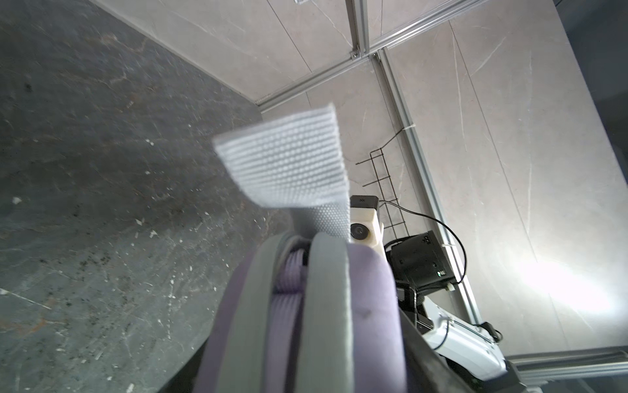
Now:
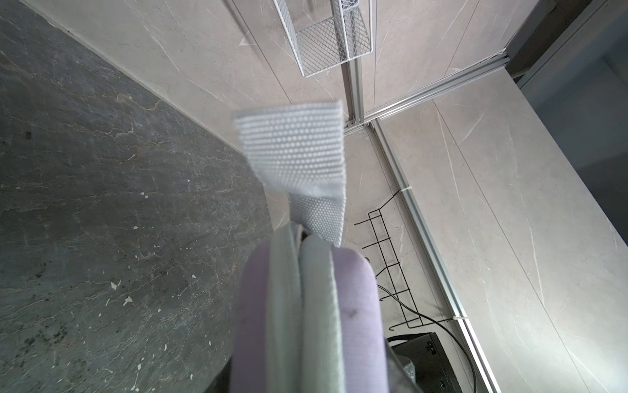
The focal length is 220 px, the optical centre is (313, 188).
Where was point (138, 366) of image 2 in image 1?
[171, 281]
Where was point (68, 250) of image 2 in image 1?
[94, 193]
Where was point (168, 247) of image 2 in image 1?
[180, 189]
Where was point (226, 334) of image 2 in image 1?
[240, 259]
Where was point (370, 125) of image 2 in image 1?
[376, 56]
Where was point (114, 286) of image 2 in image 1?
[139, 222]
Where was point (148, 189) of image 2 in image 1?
[153, 136]
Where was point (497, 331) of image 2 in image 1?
[481, 256]
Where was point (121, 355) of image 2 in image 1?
[156, 273]
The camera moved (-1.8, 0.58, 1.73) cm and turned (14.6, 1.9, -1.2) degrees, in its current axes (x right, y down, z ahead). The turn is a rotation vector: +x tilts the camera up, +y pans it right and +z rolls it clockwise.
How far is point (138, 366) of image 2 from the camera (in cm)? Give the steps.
Same point in image 1: (171, 281)
Lens distortion: small, but non-square pixels can throw off triangulation
Estimated depth ≈ 26.0 cm
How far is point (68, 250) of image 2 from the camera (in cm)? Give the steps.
Same point in image 1: (94, 193)
Lens distortion: small
With the camera's turn undone = (94, 193) rotated by (-14.6, -1.9, 1.2) degrees = (70, 247)
Disparity in y = 247 - 250 = -3 px, too small to triangulate
Estimated depth ≈ 23.6 cm
